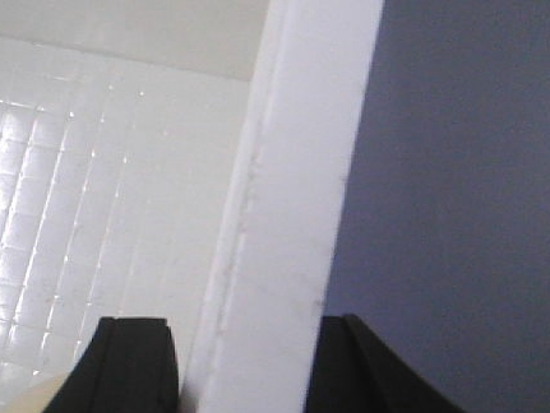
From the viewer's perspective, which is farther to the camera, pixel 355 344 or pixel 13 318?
pixel 13 318

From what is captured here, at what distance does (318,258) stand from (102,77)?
0.256 metres

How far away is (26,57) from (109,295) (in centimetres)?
12.9

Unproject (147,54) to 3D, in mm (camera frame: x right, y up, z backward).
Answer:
(-60, 72, -291)

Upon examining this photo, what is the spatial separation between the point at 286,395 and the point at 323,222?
0.92 inches

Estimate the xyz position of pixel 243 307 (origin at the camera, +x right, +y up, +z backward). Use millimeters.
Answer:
(-4, -13, -83)

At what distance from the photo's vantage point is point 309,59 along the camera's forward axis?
91 mm

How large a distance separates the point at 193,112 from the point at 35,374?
0.530 ft

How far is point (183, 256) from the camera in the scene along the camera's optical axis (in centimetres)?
32.2

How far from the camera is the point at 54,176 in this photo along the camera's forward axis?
317mm

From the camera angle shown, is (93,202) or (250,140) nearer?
(250,140)

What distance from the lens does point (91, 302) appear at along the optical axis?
31.6 cm

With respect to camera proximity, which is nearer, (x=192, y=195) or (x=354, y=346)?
(x=354, y=346)

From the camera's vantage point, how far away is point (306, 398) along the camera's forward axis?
87 millimetres

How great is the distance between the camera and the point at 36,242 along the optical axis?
0.318 metres

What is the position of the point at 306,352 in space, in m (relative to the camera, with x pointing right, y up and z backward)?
(0.004, -0.019, -0.083)

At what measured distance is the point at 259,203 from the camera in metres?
0.087

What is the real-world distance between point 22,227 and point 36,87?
0.073 metres

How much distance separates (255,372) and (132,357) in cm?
2.5

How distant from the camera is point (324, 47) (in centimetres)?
9.2

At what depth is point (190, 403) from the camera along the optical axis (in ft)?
0.293
